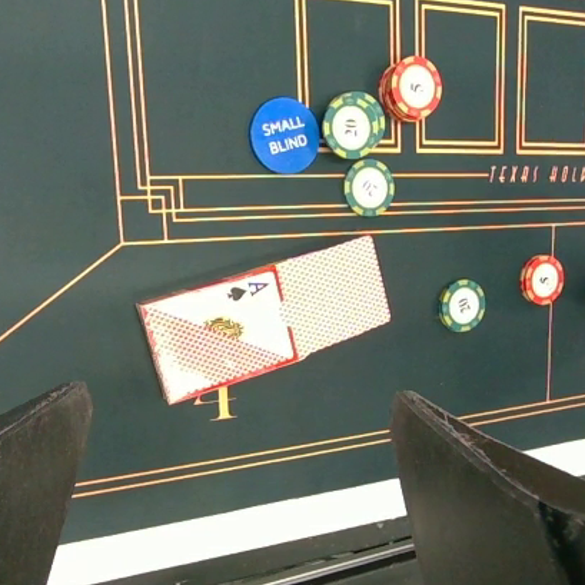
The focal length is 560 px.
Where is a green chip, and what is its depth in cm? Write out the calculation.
Location: (355, 119)
Edge pixels: (331, 101), (375, 146)
Span in pixels = √((375 − 331)² + (146 − 101)²) = 63 px
Physical span ≈ 4.2 cm
Depth = focal length × physical span / span in pixels = 560 × 4.2 / 63 = 37.3 cm
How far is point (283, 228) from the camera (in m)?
0.38
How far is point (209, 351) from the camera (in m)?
0.35
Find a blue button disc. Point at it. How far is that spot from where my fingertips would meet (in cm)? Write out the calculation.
Where the fingertips would meet: at (236, 401), depth ≈ 14.9 cm
Blue button disc: at (282, 129), depth ≈ 36.7 cm
Ahead = object depth − fingertip depth = 36.7 − 14.9 = 21.8 cm
Right of the fingertips ≈ 2.2 cm
Down from the fingertips ≈ -15.3 cm
Total distance = √(ahead² + right² + down²) = √(21.8² + 2.2² + (-15.3)²) = 26.7 cm
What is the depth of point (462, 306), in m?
0.43
